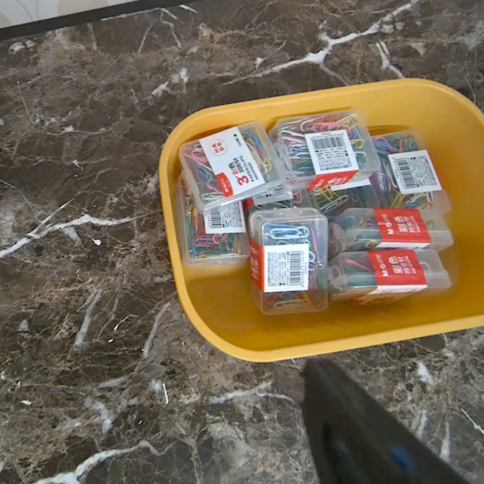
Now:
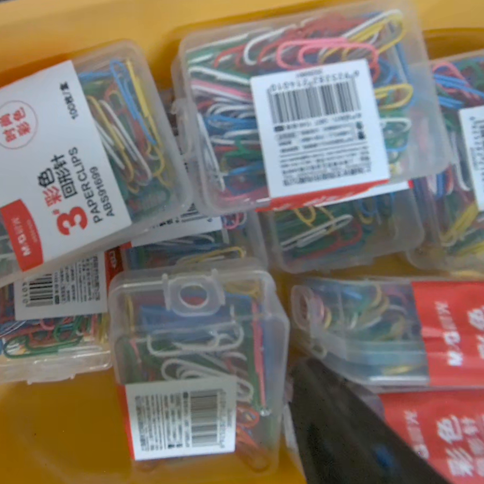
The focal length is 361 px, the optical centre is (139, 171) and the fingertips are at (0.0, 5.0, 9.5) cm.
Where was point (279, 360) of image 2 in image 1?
[324, 242]
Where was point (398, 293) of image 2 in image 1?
[368, 212]
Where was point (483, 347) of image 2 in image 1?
[400, 227]
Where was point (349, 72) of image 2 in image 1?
[340, 133]
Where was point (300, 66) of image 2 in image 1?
[321, 131]
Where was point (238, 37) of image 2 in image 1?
[297, 121]
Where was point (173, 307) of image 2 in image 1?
[279, 221]
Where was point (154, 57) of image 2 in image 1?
[266, 127]
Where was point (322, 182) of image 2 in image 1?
[334, 170]
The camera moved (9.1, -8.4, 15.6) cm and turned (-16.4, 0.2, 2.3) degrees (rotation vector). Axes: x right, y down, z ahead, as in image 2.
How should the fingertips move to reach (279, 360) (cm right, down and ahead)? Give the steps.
In image 1: (324, 242)
Lens distortion: small
Corrected for the turn = (324, 242) rotated by (16.4, -0.2, -2.3) degrees = (321, 130)
Shift in y = 130 - 360 = -230 px
Pixels from centre = 130 - 171 = -41 px
Depth = (focal length * move down - pixels from centre * move ahead) / shift = (361 * (-8.4) - (-41) * 15.6) / (-230) = (-3032.4 - (-639.6)) / (-230) = -2392.8 / (-230) = 10.4 cm
Right of the camera: about 4.1 cm
Down from the camera: about 5.1 cm
Offset = (right, down, depth) - fingertips = (4.1, 5.1, 10.4) - (0.0, 5.0, 9.5) = (4.1, 0.1, 0.9) cm
If I closed now, would that point be between the fingertips? maybe
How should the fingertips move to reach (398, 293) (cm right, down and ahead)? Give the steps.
In image 1: (368, 212)
Lens distortion: small
Corrected for the turn = (368, 212) rotated by (16.4, -0.2, -2.3) degrees = (368, 99)
Shift in y = 99 - 293 = -194 px
Pixels from centre = 99 - 171 = -72 px
Depth = (focal length * move down - pixels from centre * move ahead) / shift = (361 * (-8.4) - (-72) * 15.6) / (-194) = (-3032.4 - (-1123.2)) / (-194) = -1909.2 / (-194) = 9.8 cm
Right of the camera: about 7.1 cm
Down from the camera: about 3.1 cm
Offset = (right, down, depth) - fingertips = (7.1, 3.1, 9.8) - (0.0, 5.0, 9.5) = (7.1, -1.9, 0.3) cm
If I closed now, would that point be between the fingertips? no
